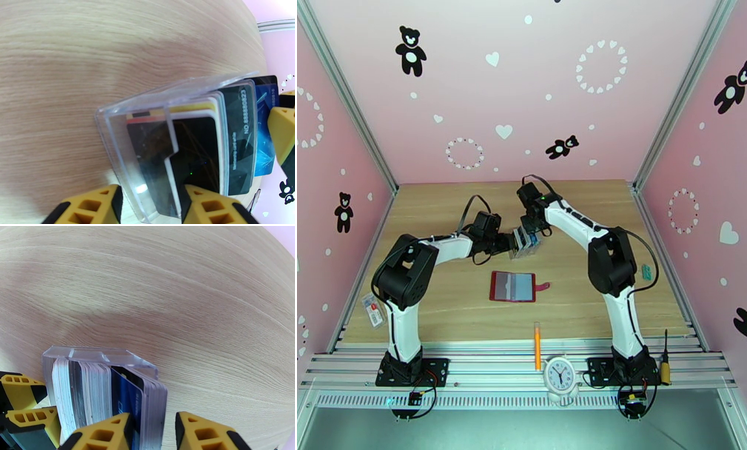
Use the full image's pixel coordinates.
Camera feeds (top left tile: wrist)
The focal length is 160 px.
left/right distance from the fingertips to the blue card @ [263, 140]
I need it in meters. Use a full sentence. With respect to the gripper tips, the lateral displacement of the blue card @ [263, 140] is 0.091 meters right.
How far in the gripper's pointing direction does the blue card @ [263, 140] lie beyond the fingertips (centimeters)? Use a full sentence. Only counting the approach direction, the blue card @ [263, 140] is forward of the fingertip plane by 1.8 centimeters.
